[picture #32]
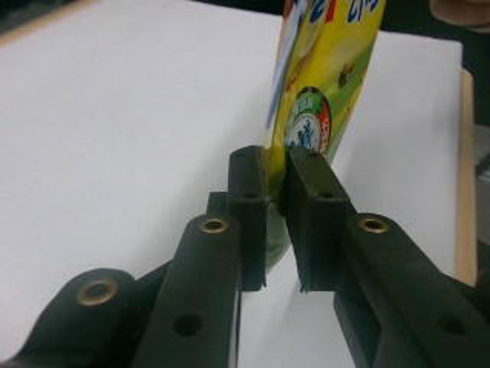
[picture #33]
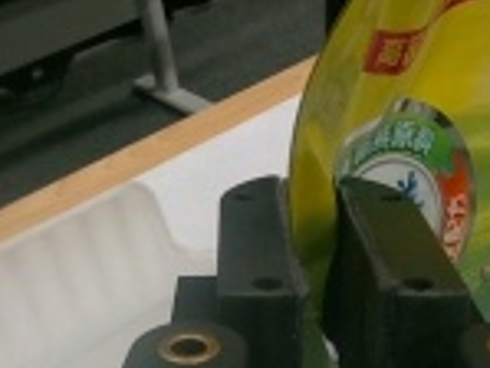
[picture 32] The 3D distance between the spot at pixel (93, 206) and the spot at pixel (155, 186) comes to 1.8 in.
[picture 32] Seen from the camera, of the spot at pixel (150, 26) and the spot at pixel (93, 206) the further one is the spot at pixel (150, 26).
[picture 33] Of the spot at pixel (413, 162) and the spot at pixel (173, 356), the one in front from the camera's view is the spot at pixel (173, 356).
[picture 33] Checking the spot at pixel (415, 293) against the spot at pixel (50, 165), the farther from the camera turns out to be the spot at pixel (50, 165).
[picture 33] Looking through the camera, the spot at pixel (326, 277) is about 4.3 in away.
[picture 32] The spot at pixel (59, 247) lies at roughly 8.4 in from the camera.
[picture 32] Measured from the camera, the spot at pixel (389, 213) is 9.2 in away.
